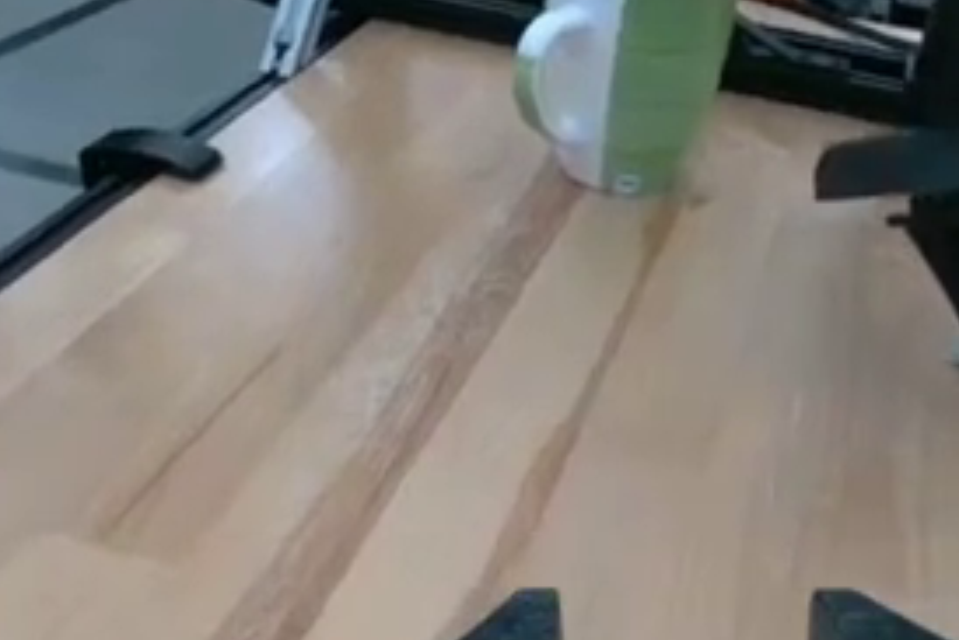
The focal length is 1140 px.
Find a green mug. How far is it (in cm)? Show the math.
Location: (624, 47)
Opposite edges: (529, 26), (715, 88)
Size in the image = sqrt((715 - 529)^2 + (88 - 26)^2) = 196 px
Actual size ≈ 9.0 cm
Depth = focal length * actual size / size in the image = 1140 * 9.0 / 196 = 52.3 cm
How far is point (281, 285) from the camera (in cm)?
45.5
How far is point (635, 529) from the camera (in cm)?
36.4
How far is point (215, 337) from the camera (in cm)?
42.3
